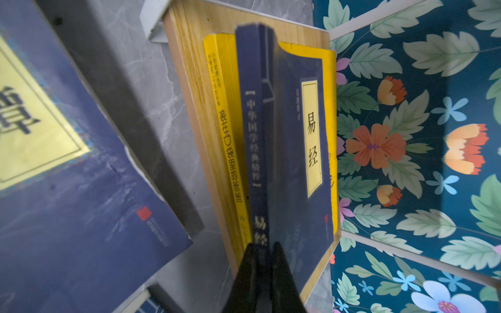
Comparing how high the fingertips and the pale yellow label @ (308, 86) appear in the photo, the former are lower.
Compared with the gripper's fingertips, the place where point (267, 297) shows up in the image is lower.
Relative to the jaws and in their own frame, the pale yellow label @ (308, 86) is 3.9 cm to the right, 6.7 cm up and 8.5 cm forward.
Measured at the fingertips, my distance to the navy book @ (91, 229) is 8.6 cm.
